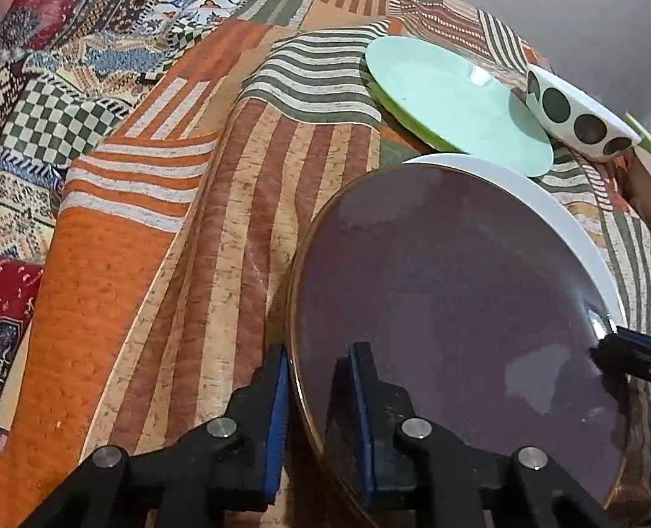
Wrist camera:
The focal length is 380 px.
The camera is separated from the spot at (126, 386) by 126 millimetres.
The spot at (511, 420) sits 139 millimetres from the camera.
The straight-line distance between the spot at (511, 420) and the spot at (126, 386) is 157 millimetres.
As the crow flies, the spot at (644, 281) to the spot at (235, 409) is 308 millimetres.
Of the pair the spot at (644, 281) and the spot at (605, 67), the one farther out is the spot at (605, 67).
Measured from the camera, the spot at (235, 409) is 88 millimetres away.
